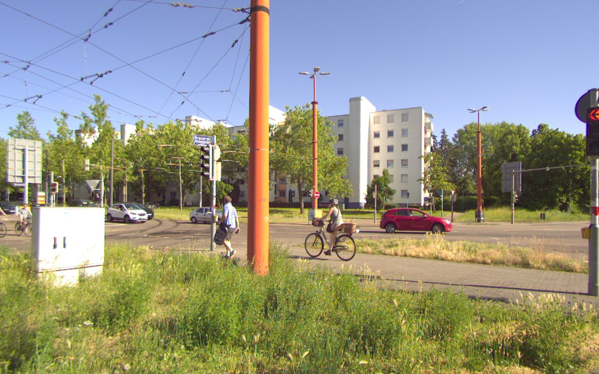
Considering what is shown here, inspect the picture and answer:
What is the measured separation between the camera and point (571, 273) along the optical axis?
28.4 feet

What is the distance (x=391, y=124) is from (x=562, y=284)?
68.4 m

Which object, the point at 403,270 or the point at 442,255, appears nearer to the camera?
the point at 403,270

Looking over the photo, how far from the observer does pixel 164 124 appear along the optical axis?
53653 mm

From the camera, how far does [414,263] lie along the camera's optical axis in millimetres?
9784

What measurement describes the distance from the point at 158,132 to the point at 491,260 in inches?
2445

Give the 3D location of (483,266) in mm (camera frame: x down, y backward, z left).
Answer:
(1871, -9328, -4449)

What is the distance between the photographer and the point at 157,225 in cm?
2574

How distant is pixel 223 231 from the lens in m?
10.4

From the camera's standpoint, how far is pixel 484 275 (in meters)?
8.08

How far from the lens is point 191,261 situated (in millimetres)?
7606

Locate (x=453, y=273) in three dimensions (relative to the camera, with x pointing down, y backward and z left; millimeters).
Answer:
(1827, -8344, -3362)

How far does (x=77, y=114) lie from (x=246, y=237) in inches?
1749

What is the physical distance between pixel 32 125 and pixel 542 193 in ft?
255

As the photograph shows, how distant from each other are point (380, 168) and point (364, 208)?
45.7 ft

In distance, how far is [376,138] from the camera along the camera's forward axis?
74.4 m

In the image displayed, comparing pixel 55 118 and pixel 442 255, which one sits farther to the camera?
pixel 55 118

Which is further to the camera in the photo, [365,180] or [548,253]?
[365,180]

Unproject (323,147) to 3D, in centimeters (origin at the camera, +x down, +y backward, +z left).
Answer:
(-636, -6306, -395)

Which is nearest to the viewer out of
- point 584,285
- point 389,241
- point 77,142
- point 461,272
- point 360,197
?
point 584,285

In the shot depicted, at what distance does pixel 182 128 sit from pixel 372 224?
3986cm

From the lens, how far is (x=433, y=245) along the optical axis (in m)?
12.3

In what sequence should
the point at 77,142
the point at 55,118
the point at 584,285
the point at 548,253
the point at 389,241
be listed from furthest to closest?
the point at 55,118, the point at 77,142, the point at 389,241, the point at 548,253, the point at 584,285
